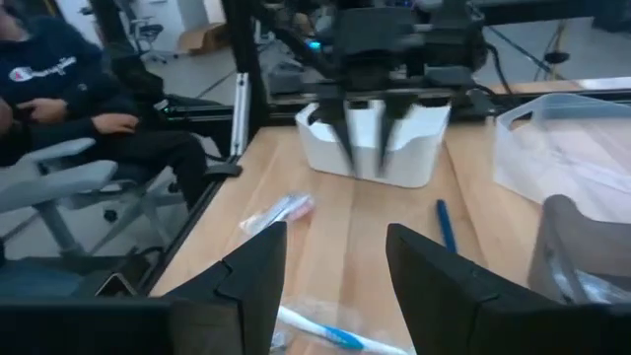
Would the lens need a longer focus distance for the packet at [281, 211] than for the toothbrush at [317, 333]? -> yes
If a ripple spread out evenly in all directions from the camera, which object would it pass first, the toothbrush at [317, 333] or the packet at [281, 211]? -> the toothbrush
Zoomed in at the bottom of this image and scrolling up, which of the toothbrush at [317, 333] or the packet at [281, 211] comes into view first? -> the toothbrush
